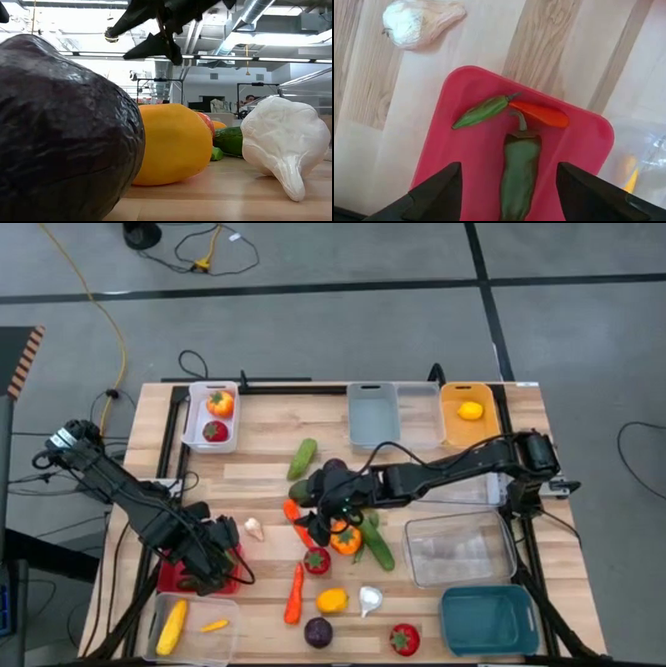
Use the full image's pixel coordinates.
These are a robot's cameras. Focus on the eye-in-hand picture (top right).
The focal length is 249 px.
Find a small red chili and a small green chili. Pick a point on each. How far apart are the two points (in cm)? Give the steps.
Small red chili: pixel (540, 113), depth: about 22.3 cm
Small green chili: pixel (481, 112), depth: about 22.1 cm
Offset in the image plane: about 5.4 cm
Depth offset = 22.3 - 22.1 = 0.2 cm
Total distance = sqrt(offset in the image plane^2 + depth offset^2) = sqrt(5.4^2 + 0.2^2) = 5.4 cm
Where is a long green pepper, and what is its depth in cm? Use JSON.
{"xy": [517, 182], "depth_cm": 21.5}
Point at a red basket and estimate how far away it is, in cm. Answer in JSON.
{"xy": [469, 137], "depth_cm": 24.0}
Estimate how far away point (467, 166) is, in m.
0.248
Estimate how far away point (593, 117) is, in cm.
18.1
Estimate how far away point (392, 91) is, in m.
0.231
